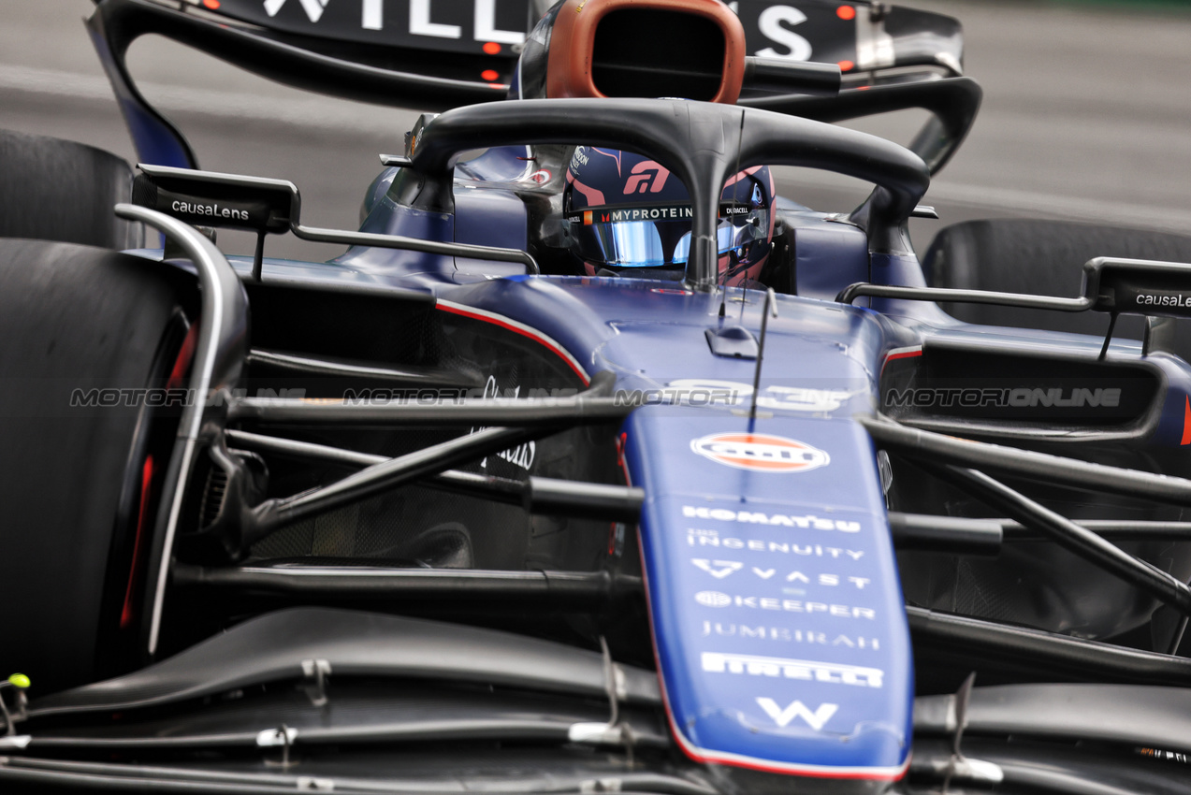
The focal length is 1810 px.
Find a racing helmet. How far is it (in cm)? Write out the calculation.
Location: (660, 218)
Endpoints: (562, 204), (772, 235)
Size in pixels = √((772 - 562)² + (235 - 204)²) = 212 px
Real size ≈ 28.1 cm
Depth = focal length × real size / size in pixels = 1810 × 28.1 / 212 = 239.9 cm
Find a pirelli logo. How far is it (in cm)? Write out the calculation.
Location: (791, 671)
Endpoints: (703, 660), (881, 677)
Size in pixels = √((881 - 703)² + (677 - 660)²) = 179 px
Real size ≈ 15.4 cm
Depth = focal length × real size / size in pixels = 1810 × 15.4 / 179 = 155.7 cm
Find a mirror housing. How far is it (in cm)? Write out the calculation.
Location: (218, 199)
Endpoints: (132, 184), (299, 209)
Size in pixels = √((299 - 132)² + (209 - 184)²) = 169 px
Real size ≈ 19.1 cm
Depth = focal length × real size / size in pixels = 1810 × 19.1 / 169 = 204.6 cm
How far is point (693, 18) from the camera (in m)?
2.54
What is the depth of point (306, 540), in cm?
232.5
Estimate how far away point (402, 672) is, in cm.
162.7
